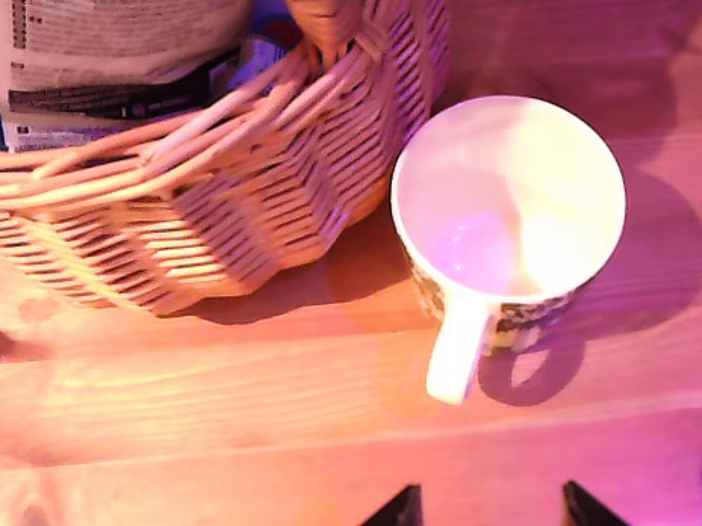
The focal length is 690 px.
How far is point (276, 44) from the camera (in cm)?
27.0
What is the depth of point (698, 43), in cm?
36.0
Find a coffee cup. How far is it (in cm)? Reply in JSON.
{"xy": [507, 213], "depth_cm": 31.2}
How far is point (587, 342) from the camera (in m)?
0.306
